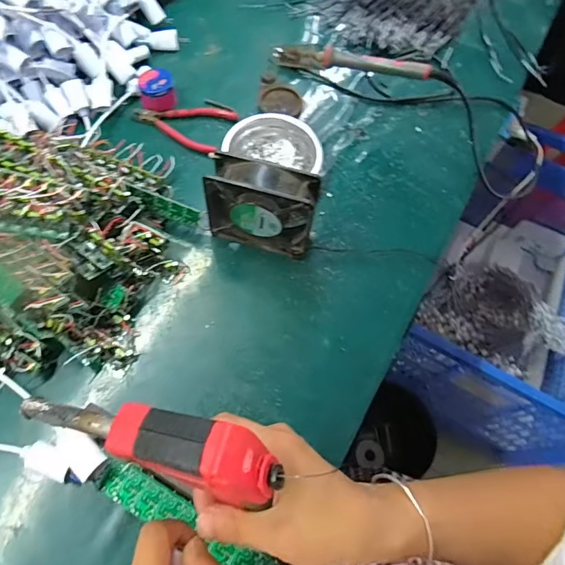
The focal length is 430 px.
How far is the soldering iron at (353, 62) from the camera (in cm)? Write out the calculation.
Edge pixels: (273, 53), (447, 72)
Actual span parallel to the image plane ≈ 23.1 cm
Span in pixels = sqrt((447 - 273)^2 + (72 - 53)^2) = 175 px
Distance from the camera = focal length * actual span / span in pixels = 430 * 23.1 / 175 = 56.8 cm
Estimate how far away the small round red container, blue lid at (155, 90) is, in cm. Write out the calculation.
Edge pixels: (157, 68), (157, 112)
Actual span parallel to the image plane ≈ 6.6 cm
Span in pixels = 112 - 68 = 44 px
Distance from the camera = focal length * actual span / span in pixels = 430 * 6.6 / 44 = 64.5 cm
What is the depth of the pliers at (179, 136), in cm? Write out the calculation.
Edge pixels: (138, 120), (237, 114)
Actual span parallel to the image plane ≈ 14.9 cm
Span in pixels = sqrt((237 - 138)^2 + (120 - 114)^2) = 99 px
Distance from the camera = focal length * actual span / span in pixels = 430 * 14.9 / 99 = 64.7 cm
